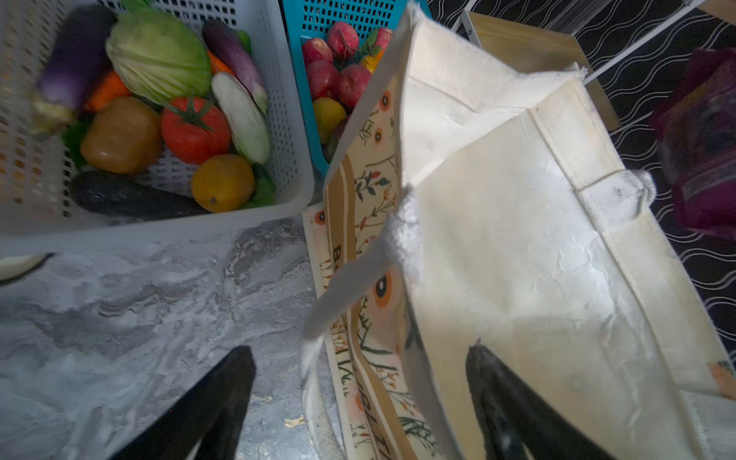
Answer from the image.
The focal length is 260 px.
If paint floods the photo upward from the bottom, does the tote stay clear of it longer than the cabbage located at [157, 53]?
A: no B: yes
A: no
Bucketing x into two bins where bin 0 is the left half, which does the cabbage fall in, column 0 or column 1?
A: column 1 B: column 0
B: column 0
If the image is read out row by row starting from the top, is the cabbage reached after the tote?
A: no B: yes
A: no
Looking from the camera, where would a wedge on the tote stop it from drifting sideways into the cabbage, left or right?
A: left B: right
A: left
